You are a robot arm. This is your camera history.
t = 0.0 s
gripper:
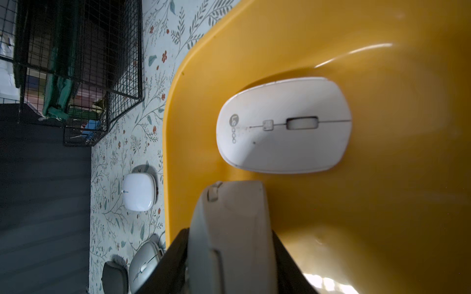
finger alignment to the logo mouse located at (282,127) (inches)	1.3 to the right and 2.0 up
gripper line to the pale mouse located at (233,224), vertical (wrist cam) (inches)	1.1 up
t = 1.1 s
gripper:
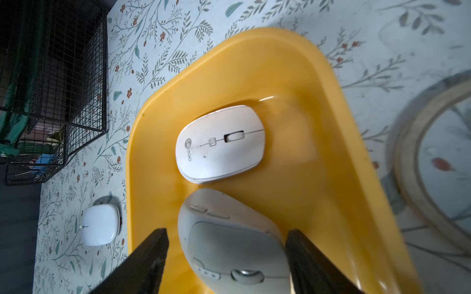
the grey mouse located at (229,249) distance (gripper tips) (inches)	0.4
